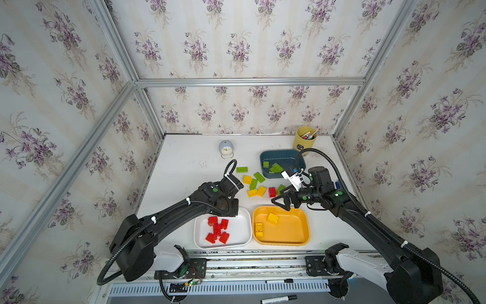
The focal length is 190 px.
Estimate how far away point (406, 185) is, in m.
0.78
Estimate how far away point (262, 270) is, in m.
0.74
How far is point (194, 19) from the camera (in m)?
0.82
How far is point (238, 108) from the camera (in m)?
1.17
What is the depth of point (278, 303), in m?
0.67
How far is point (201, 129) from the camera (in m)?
1.24
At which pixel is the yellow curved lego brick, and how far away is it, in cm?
(259, 224), 84.5 cm
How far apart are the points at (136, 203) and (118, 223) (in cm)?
14.1
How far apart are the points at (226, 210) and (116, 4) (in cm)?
97.3
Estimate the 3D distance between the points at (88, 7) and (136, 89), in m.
0.35
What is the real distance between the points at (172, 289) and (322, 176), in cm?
70.9
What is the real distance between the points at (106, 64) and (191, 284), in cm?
95.6
